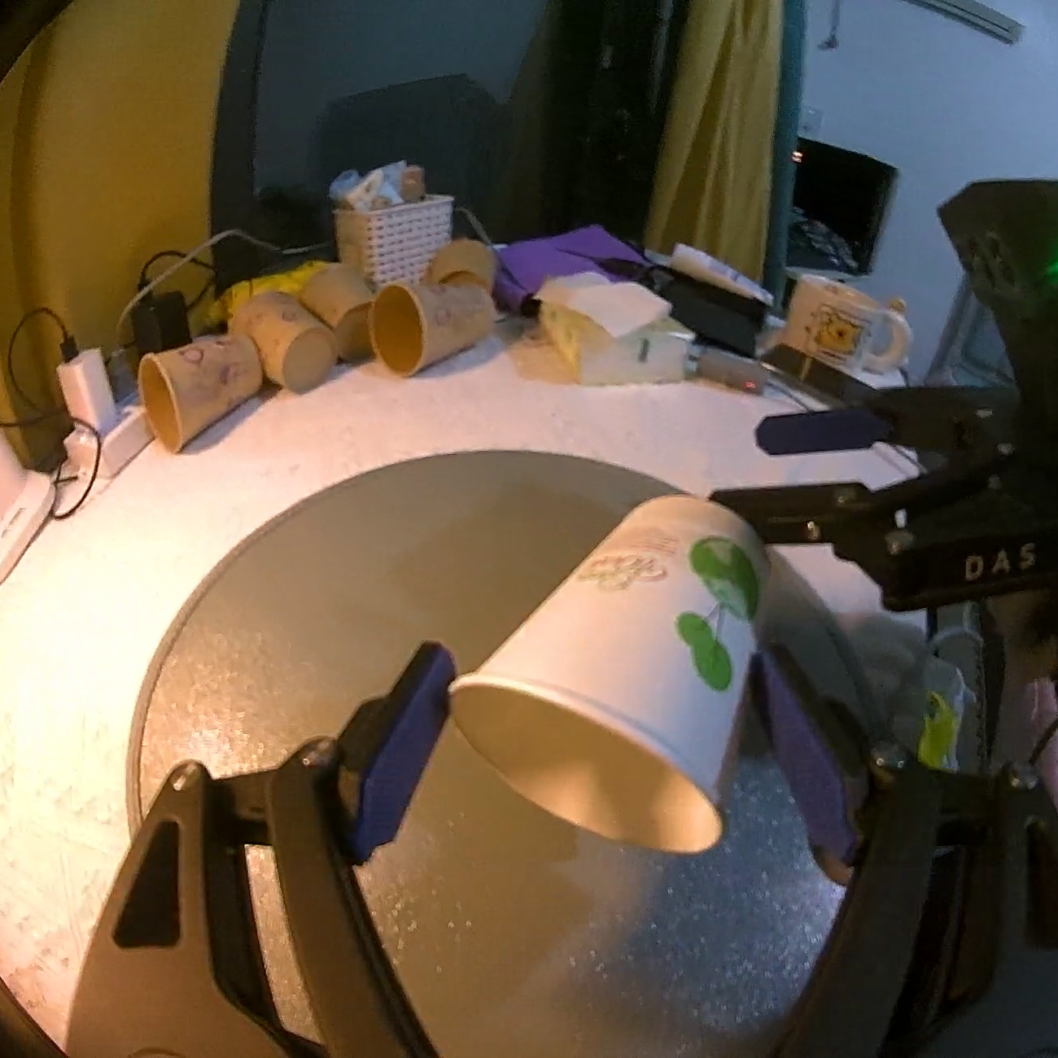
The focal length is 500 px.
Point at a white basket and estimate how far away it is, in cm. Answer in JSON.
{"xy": [392, 244], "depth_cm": 39.4}
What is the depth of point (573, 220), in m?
0.969
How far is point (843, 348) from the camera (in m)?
0.434
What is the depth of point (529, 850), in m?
0.132
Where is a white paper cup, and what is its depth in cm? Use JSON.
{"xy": [609, 706], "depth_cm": 8.3}
